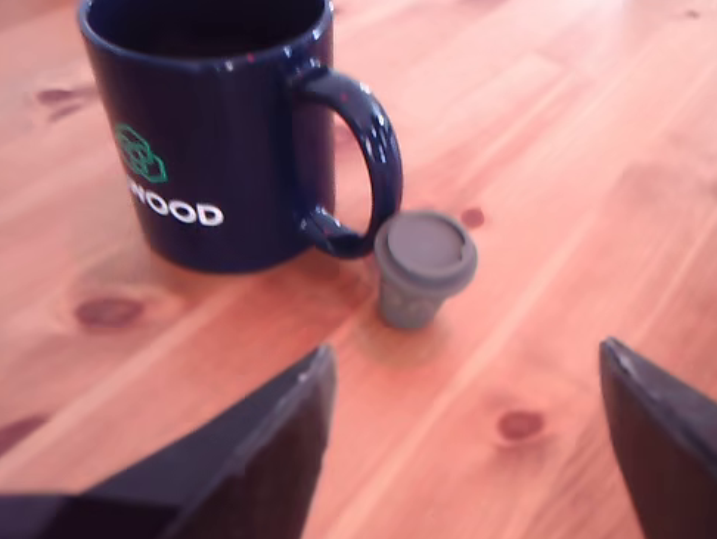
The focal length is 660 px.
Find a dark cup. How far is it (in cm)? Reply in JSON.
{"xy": [214, 121], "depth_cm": 21.2}
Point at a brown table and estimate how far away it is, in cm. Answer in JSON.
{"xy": [670, 195], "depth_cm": 32.4}
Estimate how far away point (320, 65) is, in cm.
22.3
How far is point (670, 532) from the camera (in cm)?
9.6
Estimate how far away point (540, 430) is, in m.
0.23
